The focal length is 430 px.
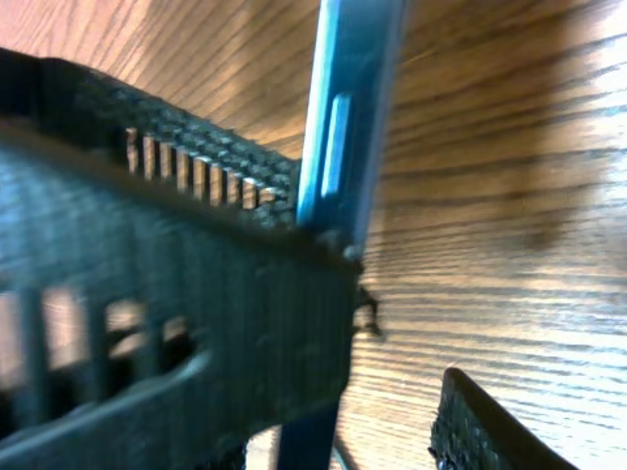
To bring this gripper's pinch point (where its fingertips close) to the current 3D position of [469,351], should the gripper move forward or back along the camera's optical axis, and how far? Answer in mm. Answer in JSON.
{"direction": "forward", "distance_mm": 41}

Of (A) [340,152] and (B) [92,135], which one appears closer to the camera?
(A) [340,152]

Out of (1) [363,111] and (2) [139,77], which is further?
(2) [139,77]

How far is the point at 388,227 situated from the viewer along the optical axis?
0.481 feet

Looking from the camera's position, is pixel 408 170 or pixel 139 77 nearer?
pixel 408 170

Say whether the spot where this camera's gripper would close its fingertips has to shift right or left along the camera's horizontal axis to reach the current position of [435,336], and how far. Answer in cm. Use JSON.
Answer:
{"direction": "right", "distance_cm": 3.4}

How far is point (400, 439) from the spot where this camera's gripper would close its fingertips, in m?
0.088

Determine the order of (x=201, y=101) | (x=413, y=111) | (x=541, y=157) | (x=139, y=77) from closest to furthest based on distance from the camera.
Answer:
1. (x=541, y=157)
2. (x=413, y=111)
3. (x=201, y=101)
4. (x=139, y=77)

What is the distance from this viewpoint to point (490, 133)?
0.116m

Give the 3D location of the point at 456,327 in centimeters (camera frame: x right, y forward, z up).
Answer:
(4.7, 13.7, -3.0)

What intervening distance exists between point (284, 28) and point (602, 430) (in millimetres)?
168

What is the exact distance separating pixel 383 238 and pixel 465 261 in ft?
0.102

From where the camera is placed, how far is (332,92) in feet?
0.227

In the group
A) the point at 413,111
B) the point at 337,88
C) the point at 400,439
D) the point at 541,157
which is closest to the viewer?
the point at 337,88

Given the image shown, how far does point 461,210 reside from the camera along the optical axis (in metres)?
0.127

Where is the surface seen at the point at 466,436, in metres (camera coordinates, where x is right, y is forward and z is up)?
(0.027, 0.073, -0.036)

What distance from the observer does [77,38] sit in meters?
0.277

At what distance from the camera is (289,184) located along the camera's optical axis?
0.379 ft

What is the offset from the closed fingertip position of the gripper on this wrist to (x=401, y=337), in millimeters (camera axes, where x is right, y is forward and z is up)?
(24, 59, -3)

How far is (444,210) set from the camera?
0.131 meters

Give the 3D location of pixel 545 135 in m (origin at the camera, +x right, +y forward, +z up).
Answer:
(0.061, 0.106, 0.026)

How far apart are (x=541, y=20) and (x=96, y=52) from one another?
0.839 ft

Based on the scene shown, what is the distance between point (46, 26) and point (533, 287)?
349mm

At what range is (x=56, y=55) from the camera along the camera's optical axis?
1.002 feet

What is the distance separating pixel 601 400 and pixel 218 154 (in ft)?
0.408

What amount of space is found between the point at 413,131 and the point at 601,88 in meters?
0.053

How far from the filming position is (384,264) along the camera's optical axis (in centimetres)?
15.1
